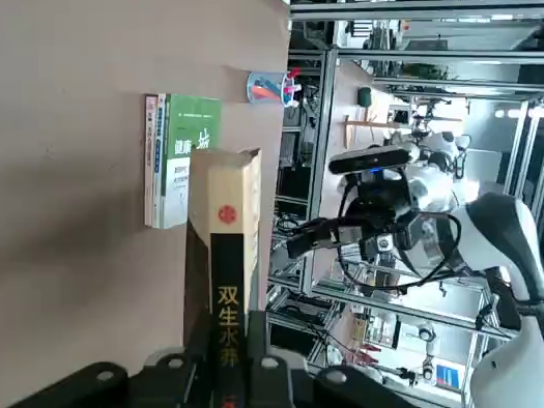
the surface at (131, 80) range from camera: 63.6 cm.
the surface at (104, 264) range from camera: 64.4 cm.
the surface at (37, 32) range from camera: 47.3 cm.
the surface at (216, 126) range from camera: 81.6 cm.
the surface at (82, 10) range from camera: 52.8 cm.
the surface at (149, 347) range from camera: 80.2 cm.
